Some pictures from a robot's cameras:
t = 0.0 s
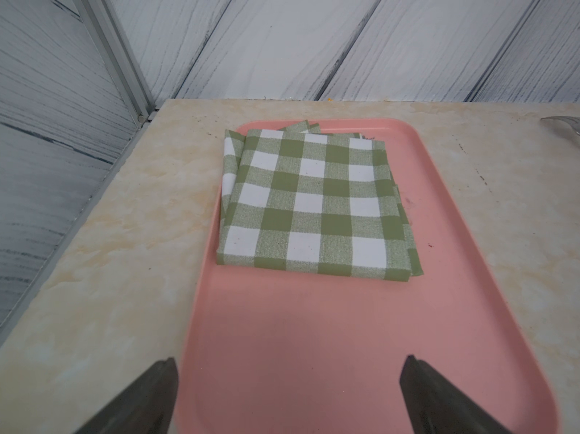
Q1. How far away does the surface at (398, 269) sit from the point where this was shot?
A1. 177 millimeters

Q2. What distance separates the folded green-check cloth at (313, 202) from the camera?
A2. 213 millimeters

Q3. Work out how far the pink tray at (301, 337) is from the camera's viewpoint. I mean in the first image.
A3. 165 millimeters

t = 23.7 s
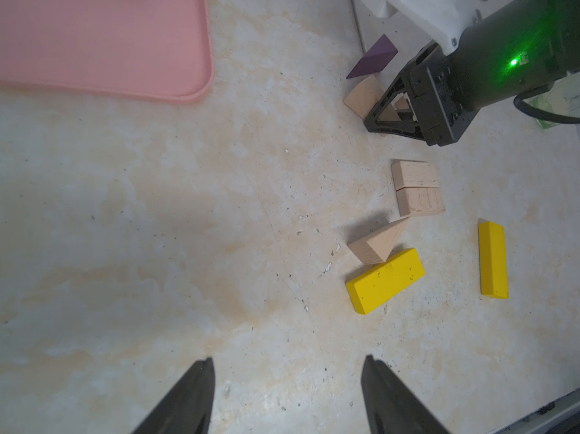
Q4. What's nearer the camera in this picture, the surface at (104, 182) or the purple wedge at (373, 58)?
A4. the surface at (104, 182)

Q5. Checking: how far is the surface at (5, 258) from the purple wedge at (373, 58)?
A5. 365 millimeters

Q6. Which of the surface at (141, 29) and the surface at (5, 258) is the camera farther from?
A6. the surface at (141, 29)

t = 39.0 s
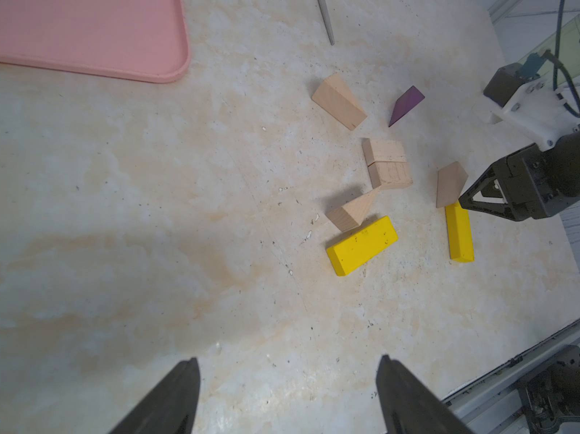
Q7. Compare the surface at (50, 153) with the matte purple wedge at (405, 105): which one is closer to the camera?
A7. the surface at (50, 153)

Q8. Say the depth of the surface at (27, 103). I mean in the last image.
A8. 166 millimeters

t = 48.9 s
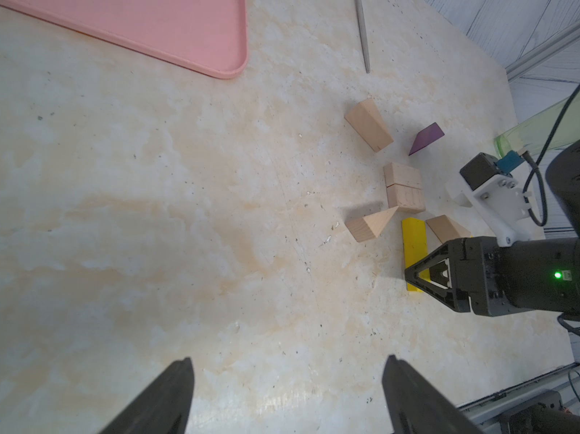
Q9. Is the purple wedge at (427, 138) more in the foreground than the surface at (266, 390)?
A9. no

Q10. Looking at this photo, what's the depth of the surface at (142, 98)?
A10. 198 millimeters

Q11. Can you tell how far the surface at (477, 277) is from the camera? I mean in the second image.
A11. 320 millimeters

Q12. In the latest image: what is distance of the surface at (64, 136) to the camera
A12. 166 millimeters

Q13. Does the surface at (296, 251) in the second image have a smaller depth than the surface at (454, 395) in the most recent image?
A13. yes

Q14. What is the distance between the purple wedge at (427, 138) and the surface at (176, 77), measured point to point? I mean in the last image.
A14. 339 millimeters

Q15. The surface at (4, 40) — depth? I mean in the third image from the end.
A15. 162 millimeters

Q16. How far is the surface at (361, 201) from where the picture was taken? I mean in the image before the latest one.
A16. 254 millimeters

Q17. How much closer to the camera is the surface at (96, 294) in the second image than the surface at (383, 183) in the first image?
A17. 75 millimeters

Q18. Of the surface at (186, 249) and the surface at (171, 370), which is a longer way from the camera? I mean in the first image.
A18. the surface at (186, 249)

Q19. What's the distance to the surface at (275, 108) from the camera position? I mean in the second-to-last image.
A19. 267 millimeters

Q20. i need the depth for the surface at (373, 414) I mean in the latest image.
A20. 246 millimeters

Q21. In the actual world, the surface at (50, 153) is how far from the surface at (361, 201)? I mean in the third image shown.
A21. 260 millimeters

